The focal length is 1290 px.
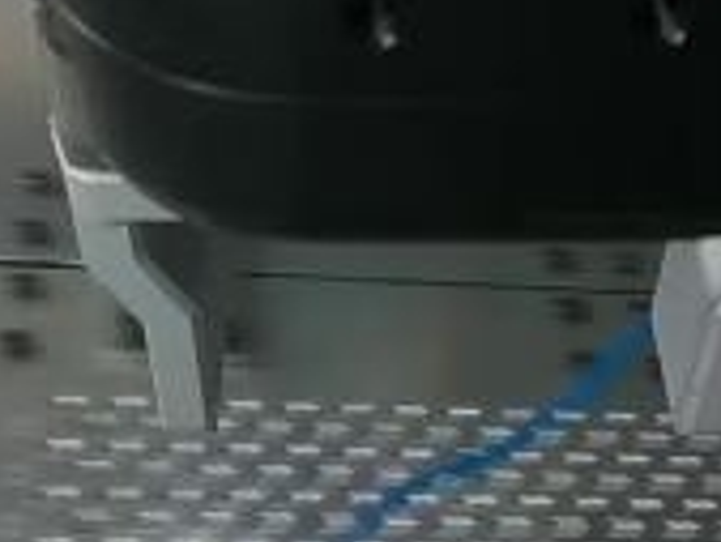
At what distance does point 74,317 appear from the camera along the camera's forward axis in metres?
0.473

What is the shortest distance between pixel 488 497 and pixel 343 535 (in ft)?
0.179

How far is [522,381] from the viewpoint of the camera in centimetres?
48.3

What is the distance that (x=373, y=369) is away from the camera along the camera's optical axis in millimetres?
476

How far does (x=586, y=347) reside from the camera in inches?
19.78

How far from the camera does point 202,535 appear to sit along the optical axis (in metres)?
0.411

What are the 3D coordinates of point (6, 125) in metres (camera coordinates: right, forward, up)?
(-0.149, 0.548, 0.061)

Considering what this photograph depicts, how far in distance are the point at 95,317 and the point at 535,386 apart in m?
0.165

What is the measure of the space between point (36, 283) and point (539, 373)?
0.192 meters

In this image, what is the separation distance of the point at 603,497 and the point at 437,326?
0.094 m

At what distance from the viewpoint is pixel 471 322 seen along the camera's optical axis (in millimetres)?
502

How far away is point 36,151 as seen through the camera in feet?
1.771

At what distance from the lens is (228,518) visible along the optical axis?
41.7 cm

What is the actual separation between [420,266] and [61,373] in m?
0.151

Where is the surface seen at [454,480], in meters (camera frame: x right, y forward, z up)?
(0.032, 0.443, -0.072)

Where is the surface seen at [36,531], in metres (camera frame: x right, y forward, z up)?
(-0.102, 0.403, -0.082)

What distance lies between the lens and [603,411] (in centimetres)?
47.8

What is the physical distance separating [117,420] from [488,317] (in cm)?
15.2
